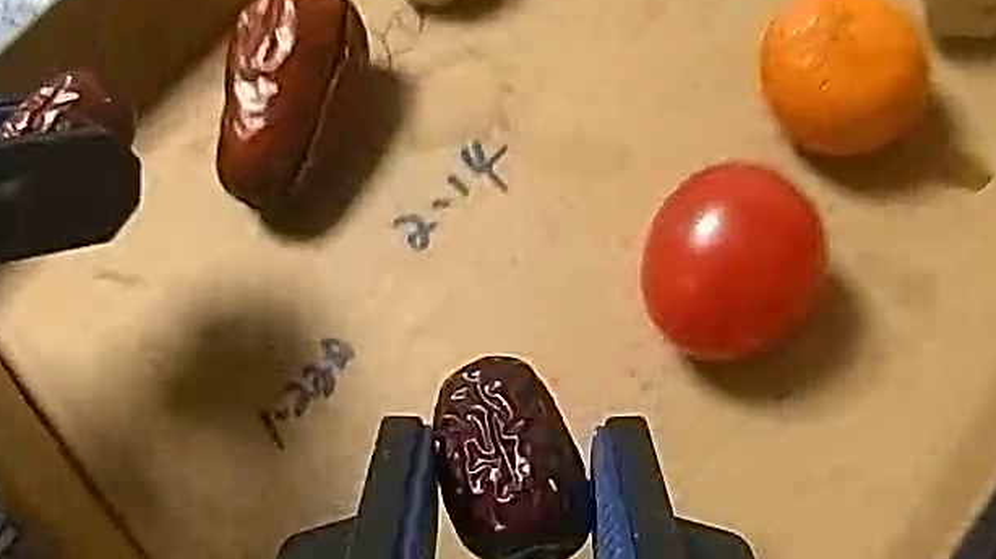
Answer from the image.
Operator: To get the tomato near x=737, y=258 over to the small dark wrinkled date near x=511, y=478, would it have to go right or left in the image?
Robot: Left.
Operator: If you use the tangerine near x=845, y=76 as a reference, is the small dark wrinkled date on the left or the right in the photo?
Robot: Left.
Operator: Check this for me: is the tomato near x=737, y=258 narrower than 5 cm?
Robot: Yes.
